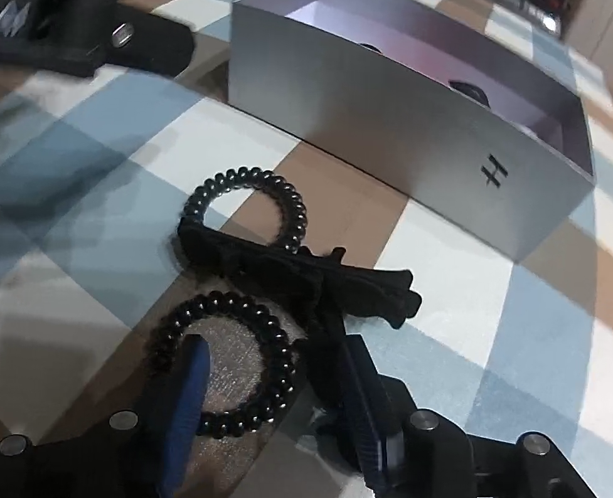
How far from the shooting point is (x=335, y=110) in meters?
0.171

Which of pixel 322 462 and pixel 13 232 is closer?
pixel 322 462

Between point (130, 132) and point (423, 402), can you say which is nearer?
point (423, 402)

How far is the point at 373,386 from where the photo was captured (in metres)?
0.092

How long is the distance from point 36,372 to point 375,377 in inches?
4.65

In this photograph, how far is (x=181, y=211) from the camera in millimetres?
160

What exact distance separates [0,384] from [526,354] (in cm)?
21.8

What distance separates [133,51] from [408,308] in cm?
11.7

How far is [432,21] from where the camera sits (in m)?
0.195

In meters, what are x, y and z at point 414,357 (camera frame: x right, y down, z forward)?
(0.042, 0.042, 0.142)

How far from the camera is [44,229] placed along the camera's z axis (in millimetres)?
142

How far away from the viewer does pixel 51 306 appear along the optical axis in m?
0.126

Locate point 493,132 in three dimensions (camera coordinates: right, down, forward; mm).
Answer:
(75, -46, 137)

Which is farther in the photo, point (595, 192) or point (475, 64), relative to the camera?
point (595, 192)

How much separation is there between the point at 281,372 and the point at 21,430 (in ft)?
0.325

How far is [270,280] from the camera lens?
0.140m

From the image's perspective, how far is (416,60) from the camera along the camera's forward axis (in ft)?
0.719

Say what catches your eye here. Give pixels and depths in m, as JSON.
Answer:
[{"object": "black hair clip", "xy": [302, 274], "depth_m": 0.135}]
